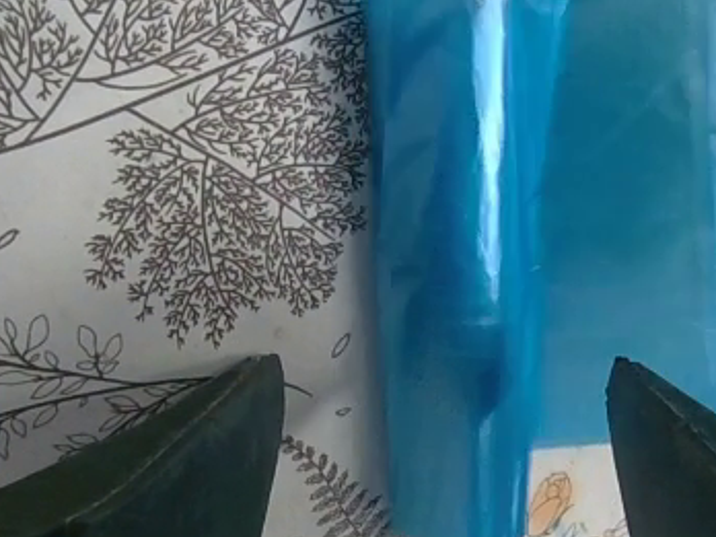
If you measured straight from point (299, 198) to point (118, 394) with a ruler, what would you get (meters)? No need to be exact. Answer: The distance is about 0.05 m.
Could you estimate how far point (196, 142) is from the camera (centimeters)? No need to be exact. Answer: Around 14 cm.
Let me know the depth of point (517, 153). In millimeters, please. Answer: I'd say 142 mm.
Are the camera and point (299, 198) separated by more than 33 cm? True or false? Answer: False
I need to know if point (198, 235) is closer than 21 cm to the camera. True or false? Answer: True
